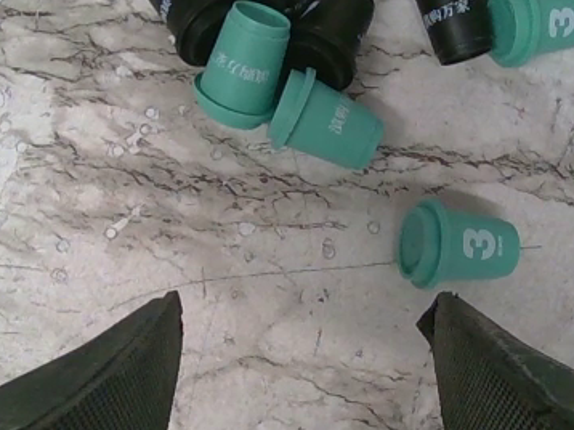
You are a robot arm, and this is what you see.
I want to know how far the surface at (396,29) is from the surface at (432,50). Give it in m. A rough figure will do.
Approximately 0.02 metres.

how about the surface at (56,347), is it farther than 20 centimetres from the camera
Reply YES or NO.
YES.

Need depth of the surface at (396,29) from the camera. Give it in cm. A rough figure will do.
Approximately 29 centimetres.

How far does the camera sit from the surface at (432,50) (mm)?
Approximately 292 millimetres.

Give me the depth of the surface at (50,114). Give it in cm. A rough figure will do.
Approximately 28 centimetres.

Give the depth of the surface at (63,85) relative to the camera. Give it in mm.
Approximately 282 millimetres.

